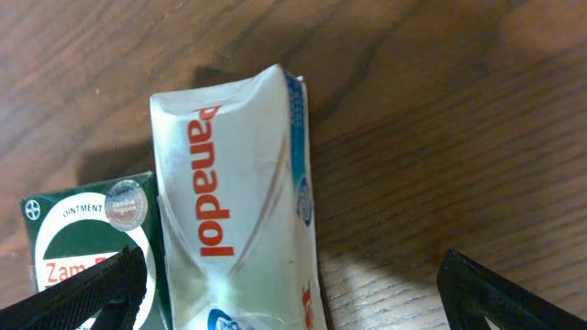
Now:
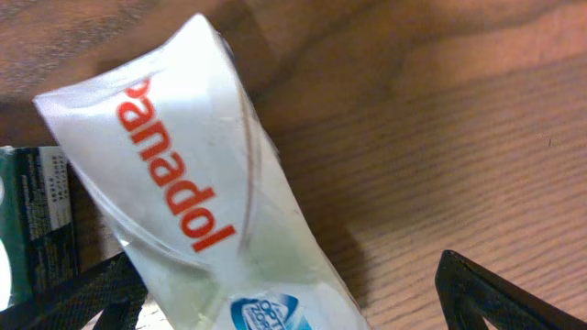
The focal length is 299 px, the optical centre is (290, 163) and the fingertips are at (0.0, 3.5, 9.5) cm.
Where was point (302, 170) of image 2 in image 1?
[391, 168]
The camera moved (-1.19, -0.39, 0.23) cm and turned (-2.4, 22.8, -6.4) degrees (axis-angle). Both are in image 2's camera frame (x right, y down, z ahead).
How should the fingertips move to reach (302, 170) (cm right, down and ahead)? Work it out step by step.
In image 1: (391, 168)
Lens distortion: small
Without the rotation = (391, 168) rotated by (2.4, -22.8, 6.4) degrees = (268, 160)
Disparity in x = 268 − 302 = -34 px
Pixels from centre = 268 − 290 = -22 px
Depth = (focal length × move right − pixels from centre × move ahead) / disparity = (299 × (-1.19) − (-22) × 0.23) / (-34) = (-355.81 − (-5.06)) / (-34) = -350.75 / (-34) = 10.3 cm
Right of the camera = (x − centre x) × depth / focal length = (302 − 290) × 10.3 / 299 = 0.4 cm
Down from the camera = (y − centre y) × depth / focal length = (170 − 163) × 10.3 / 299 = 0.2 cm
Offset = (right, down, depth) − fingertips = (0.4, 0.2, 10.3) − (0.0, 3.5, 9.5) = (0.4, -3.3, 0.8) cm
Between the fingers? no
